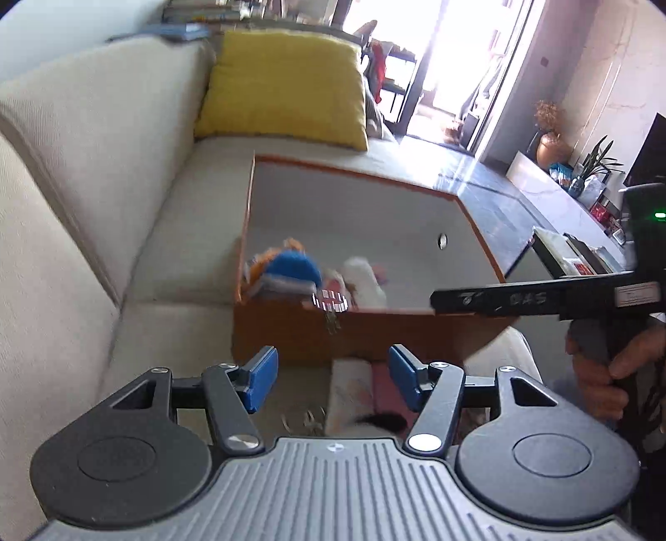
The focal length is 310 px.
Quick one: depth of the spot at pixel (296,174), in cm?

About 34.3cm.

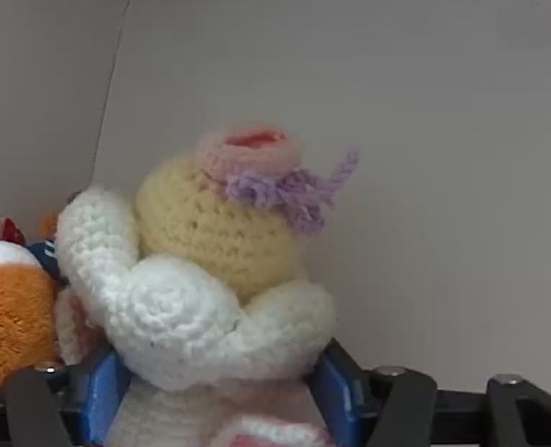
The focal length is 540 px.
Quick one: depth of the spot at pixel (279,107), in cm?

About 20.6cm.

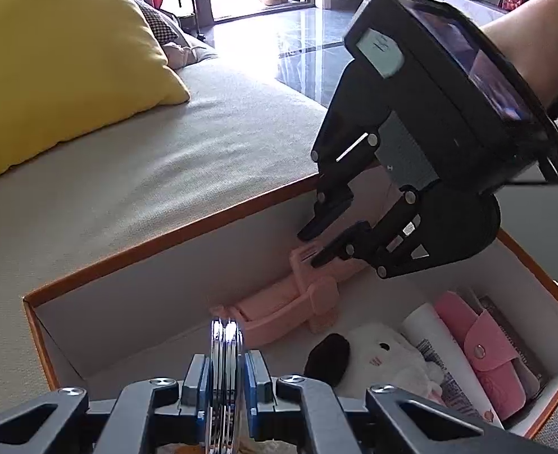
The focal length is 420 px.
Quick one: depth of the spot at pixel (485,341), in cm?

About 24.4cm.

